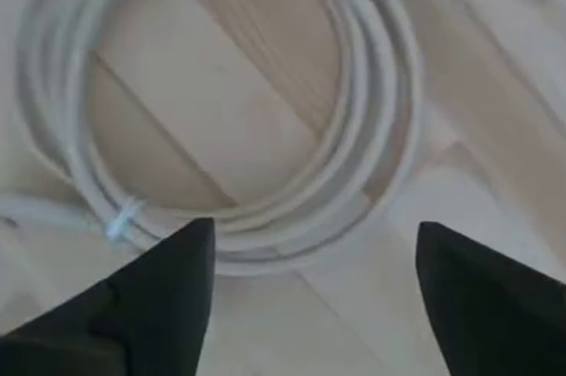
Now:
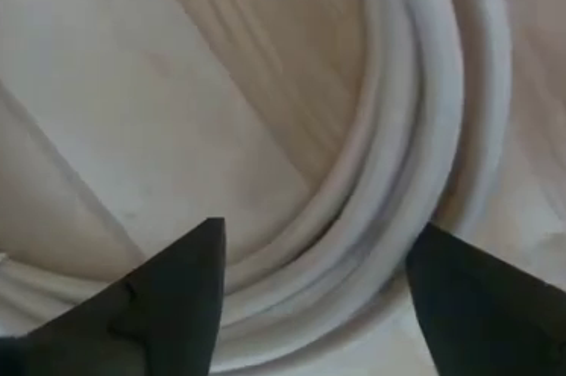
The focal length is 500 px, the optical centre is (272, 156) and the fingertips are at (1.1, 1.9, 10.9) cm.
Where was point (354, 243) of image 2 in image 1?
[340, 168]
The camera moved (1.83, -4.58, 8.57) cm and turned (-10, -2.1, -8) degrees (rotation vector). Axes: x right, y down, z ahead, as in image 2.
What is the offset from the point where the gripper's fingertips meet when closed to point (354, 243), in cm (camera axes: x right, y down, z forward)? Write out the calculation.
Same point in image 1: (340, 168)
Lens distortion: small
Corrected for the turn = (340, 168) rotated by (10, 2.1, 8) degrees = (363, 91)
Disparity in y = 91 - 243 = -152 px
Pixels from centre = 91 - 156 = -65 px
Depth = (focal length * move down - pixels from centre * move ahead) / disparity = (500 * (-4.58) - (-65) * 8.57) / (-152) = (-2290 - (-557.05)) / (-152) = -1732.95 / (-152) = 11.4 cm
Right of the camera = (x - centre x) * depth / focal length = (354 - 272) * 11.4 / 500 = 1.9 cm
Down from the camera = (y - centre y) * depth / focal length = (243 - 156) * 11.4 / 500 = 2.0 cm
Offset = (right, down, depth) - fingertips = (1.9, 2.0, 11.4) - (1.1, 1.9, 10.9) = (0.8, 0.1, 0.5) cm
Between the fingers? yes
